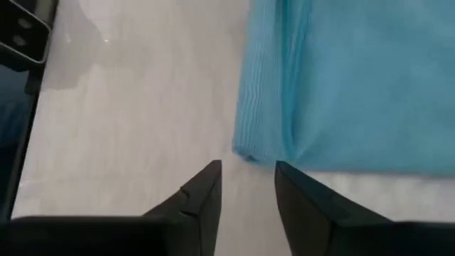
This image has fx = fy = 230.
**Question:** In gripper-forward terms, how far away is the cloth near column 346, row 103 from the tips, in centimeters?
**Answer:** roughly 5.4 centimeters

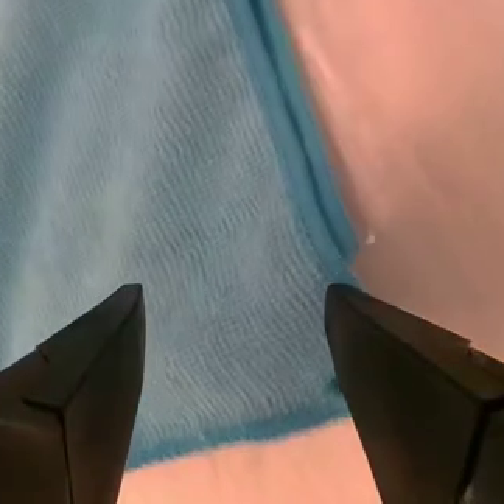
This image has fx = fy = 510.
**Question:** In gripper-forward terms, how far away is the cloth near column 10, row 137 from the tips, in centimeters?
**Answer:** roughly 7.9 centimeters

